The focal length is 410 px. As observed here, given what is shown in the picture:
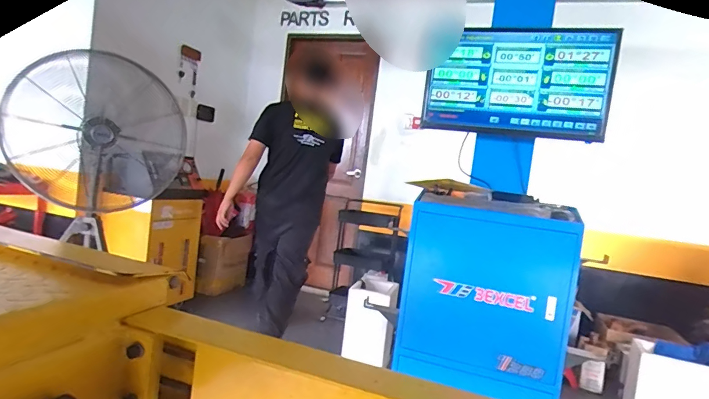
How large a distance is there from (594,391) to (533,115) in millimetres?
1503

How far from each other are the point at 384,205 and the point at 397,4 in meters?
1.55

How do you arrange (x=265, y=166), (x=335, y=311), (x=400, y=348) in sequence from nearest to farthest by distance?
(x=400, y=348), (x=265, y=166), (x=335, y=311)

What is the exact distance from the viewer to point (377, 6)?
1493 millimetres

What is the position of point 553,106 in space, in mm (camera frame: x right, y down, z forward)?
(783, -365, 1629)

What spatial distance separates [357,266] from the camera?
9.561 ft

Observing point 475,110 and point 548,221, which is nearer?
point 548,221

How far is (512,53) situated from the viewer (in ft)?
5.44

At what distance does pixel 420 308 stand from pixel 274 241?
0.89m

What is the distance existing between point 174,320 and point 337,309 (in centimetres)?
218.6

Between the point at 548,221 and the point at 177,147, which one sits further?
the point at 177,147

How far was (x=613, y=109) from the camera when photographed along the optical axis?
7.884 ft

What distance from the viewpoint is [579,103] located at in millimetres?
1606

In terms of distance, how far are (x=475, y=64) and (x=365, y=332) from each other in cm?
134.4

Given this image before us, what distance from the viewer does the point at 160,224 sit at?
7.393ft

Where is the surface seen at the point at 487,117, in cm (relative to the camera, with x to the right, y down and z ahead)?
(55.6, -34.0, 172.5)

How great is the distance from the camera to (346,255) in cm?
287.9

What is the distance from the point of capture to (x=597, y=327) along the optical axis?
244.4 cm

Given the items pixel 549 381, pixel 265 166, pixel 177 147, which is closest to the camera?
pixel 549 381

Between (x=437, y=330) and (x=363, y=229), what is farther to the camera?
(x=363, y=229)

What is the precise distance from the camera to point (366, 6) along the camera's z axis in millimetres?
1474

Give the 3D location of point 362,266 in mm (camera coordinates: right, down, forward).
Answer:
(60, 477, 2941)

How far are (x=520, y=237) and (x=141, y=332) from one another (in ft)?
4.11
